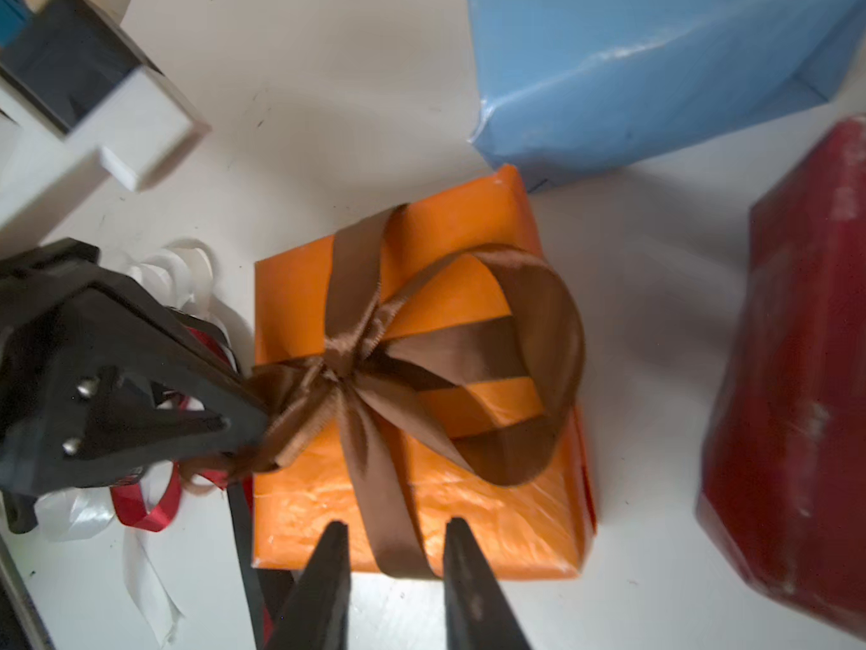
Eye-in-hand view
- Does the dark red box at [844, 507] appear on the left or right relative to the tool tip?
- right
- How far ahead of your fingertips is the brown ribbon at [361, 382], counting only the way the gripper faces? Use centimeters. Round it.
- 7 cm
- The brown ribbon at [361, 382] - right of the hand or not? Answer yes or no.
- no
